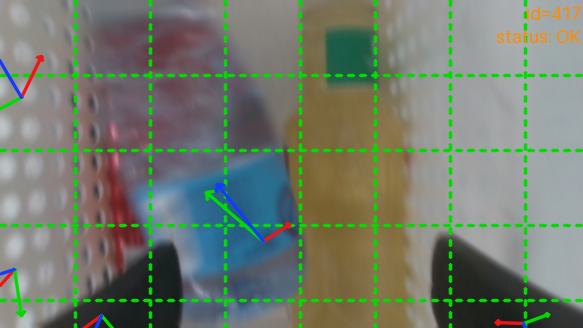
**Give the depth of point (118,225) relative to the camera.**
24.5 cm.

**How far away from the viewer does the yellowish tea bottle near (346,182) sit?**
20.8 cm.

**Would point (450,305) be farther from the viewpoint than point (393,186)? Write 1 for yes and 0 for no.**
0

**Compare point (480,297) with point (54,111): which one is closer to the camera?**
Point (480,297).

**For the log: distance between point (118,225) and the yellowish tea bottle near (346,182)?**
13.8 cm.

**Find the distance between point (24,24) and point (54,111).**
4.0 cm.

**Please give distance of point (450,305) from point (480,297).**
1.7 cm.

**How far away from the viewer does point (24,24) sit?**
17.3 cm.

